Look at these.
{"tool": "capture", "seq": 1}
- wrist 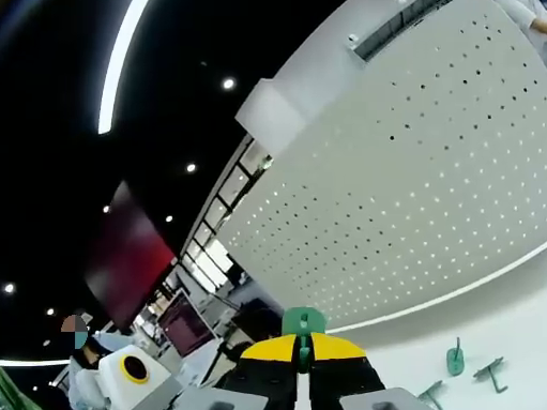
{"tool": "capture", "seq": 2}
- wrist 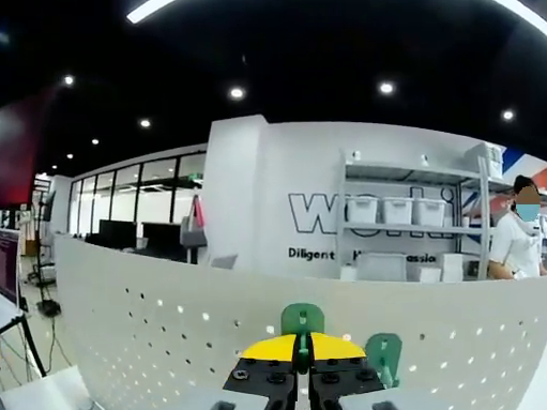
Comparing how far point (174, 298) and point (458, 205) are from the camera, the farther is point (458, 205).
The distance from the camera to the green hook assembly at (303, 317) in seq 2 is 4.4 inches.
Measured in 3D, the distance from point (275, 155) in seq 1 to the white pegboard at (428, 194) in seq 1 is 107.7 inches.
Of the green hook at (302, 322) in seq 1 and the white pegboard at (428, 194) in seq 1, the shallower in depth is the green hook.
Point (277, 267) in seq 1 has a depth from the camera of 18.7 inches.
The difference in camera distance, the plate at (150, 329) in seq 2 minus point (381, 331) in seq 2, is 2.1 inches.
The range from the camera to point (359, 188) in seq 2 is 96.1 inches.
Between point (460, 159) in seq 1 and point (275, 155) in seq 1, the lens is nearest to point (460, 159) in seq 1.
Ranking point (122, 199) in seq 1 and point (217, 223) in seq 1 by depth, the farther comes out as point (217, 223) in seq 1.
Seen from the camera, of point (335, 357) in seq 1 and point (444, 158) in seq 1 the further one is point (444, 158) in seq 1.
